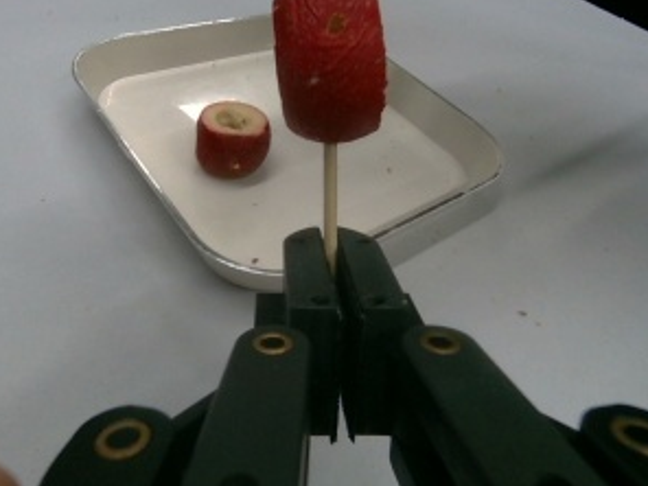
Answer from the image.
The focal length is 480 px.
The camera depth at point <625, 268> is 8.4 inches.
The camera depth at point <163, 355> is 5.3 inches.
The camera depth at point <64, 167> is 6.8 inches.
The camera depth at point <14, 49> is 8.4 inches.
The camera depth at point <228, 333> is 5.7 inches.
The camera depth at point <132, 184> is 6.9 inches.
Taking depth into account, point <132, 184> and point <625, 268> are 8.1 inches apart.
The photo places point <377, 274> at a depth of 3.3 inches.
